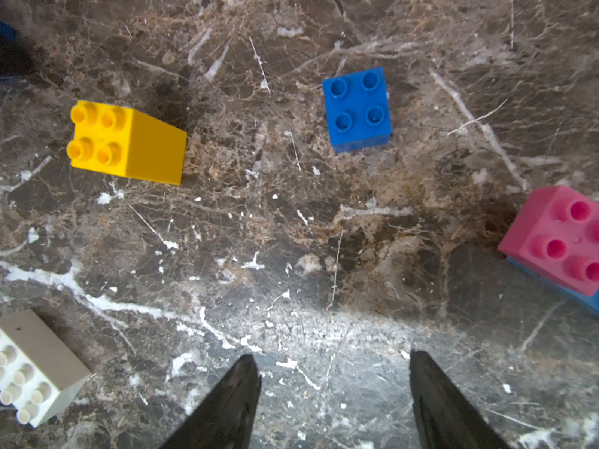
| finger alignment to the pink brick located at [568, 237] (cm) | 9 to the right, then 4 up |
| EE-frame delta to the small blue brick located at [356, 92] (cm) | 1 to the right, then 9 up, then 8 forward |
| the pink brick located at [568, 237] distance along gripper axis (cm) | 3 |
